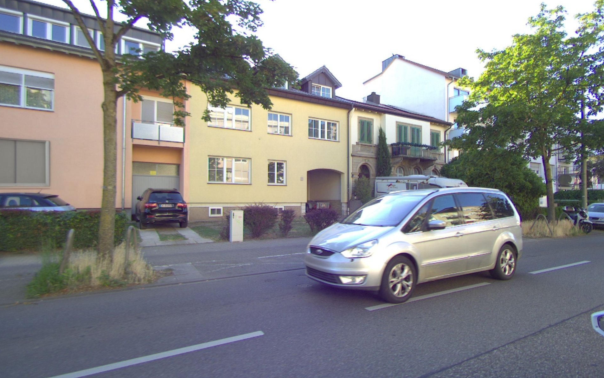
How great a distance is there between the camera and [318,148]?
2132 cm

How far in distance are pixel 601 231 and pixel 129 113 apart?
2412 cm

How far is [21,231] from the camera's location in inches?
317

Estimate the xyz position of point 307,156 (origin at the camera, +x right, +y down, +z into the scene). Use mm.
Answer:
(362, -2049, 20853)

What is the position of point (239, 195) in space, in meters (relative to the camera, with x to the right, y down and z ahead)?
(-3.70, 0.37, 18.43)

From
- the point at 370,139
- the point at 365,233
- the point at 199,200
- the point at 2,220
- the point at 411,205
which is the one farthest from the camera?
the point at 370,139

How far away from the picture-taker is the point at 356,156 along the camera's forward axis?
23042 mm

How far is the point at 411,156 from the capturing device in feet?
79.9

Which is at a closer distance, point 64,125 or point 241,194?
point 64,125

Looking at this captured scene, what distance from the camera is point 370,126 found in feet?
78.2

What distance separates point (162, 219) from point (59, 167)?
5884mm

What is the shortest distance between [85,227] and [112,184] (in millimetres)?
3741

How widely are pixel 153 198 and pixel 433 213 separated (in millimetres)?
10907

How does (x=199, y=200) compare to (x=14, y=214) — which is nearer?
(x=14, y=214)

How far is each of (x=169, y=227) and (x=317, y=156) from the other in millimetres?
11012

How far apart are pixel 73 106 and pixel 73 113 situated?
319mm

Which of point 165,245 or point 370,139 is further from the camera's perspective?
point 370,139

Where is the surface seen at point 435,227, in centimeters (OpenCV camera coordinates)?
(222, 60, 516)

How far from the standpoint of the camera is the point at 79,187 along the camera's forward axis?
14.6m

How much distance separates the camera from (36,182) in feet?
45.4

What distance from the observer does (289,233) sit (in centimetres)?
1220

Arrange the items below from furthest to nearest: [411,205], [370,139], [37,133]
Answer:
[370,139] > [37,133] > [411,205]

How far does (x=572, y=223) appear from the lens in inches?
609
